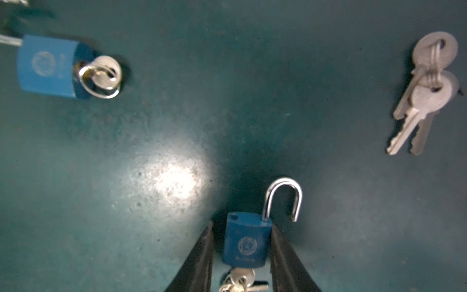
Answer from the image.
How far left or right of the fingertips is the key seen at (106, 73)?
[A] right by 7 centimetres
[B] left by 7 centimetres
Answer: [B] left by 7 centimetres
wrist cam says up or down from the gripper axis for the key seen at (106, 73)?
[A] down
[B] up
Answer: [B] up
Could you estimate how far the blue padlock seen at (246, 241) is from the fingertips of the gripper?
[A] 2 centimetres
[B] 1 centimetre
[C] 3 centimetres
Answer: [B] 1 centimetre
